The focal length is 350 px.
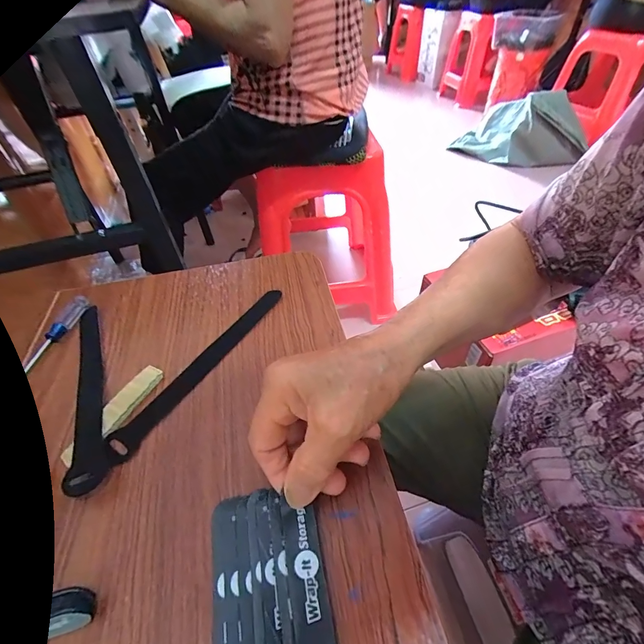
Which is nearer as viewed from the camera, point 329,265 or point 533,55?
point 329,265

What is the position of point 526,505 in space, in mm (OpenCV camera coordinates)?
(154, 138, 260)

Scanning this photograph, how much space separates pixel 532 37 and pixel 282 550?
263.9cm

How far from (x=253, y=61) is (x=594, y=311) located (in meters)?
0.646

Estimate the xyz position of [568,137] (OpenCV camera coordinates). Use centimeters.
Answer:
(106.0, -79.2, 149.0)

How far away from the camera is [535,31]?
6.142 feet

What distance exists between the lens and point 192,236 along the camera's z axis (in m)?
1.483

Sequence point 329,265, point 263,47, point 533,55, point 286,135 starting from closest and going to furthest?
point 263,47 → point 286,135 → point 329,265 → point 533,55

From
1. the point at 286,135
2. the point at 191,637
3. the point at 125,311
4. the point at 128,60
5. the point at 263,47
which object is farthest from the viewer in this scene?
the point at 128,60

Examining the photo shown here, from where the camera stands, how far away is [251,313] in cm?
33.3

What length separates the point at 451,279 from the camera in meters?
0.259

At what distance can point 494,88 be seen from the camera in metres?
2.044

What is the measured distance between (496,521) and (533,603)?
0.055m

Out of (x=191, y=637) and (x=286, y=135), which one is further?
(x=286, y=135)

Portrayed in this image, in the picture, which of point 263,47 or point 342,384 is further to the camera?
point 263,47

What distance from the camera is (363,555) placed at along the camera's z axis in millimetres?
198

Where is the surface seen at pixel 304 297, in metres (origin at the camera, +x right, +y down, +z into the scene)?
(-0.018, -0.025, 0.351)

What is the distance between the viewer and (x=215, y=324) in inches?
13.08

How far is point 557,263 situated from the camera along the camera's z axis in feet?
0.856

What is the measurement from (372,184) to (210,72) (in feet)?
3.835

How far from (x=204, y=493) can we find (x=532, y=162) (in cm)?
189.9

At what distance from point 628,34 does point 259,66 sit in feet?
6.378

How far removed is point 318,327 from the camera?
0.320 meters
